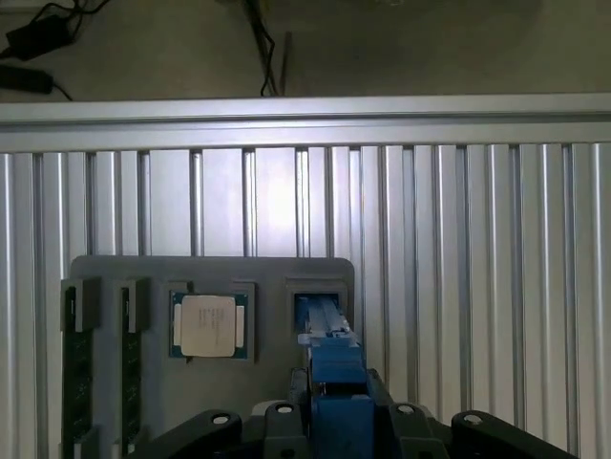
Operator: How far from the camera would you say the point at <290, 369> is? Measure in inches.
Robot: The camera is 10.7 inches from the point at <290, 369>.
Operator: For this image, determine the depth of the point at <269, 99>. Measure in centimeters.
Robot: Depth: 28.0 centimeters.
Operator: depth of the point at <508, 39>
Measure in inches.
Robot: 44.0 inches or so.
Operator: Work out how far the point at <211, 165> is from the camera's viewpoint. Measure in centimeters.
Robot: That's 28.0 centimeters.
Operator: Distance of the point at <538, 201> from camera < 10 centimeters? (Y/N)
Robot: N
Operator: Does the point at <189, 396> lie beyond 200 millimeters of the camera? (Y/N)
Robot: Y
